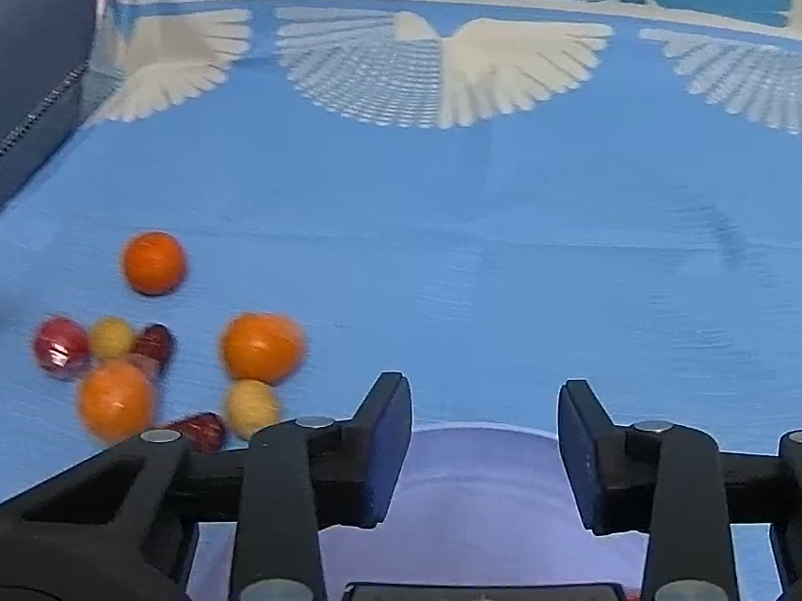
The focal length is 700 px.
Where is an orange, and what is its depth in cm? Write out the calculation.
Pixel: (264, 347)
Endpoints: (261, 381), (264, 313)
Size in the image = √((264 - 261)² + (381 - 313)²) = 68 px
Real size ≈ 3.1 cm
Depth = focal length × real size / size in the image = 700 × 3.1 / 68 = 31.9 cm
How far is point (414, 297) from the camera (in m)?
0.359
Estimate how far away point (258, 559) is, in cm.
6.2
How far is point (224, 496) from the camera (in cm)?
8.3
